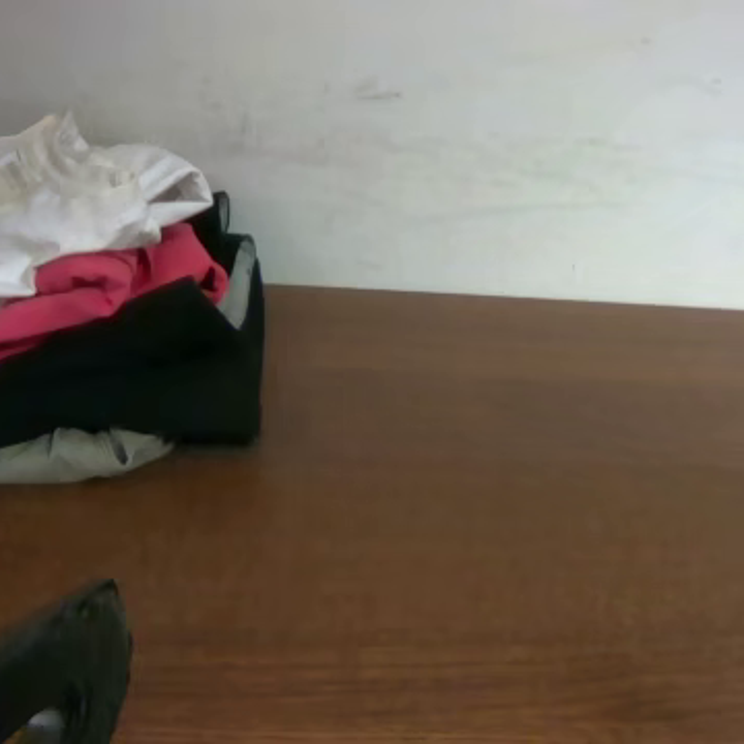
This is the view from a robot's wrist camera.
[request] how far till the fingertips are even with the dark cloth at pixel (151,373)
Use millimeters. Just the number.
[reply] 280
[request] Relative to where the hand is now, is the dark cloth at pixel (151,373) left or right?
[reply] left
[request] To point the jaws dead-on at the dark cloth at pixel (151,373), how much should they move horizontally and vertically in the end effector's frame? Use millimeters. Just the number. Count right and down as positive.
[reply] (-179, 99)
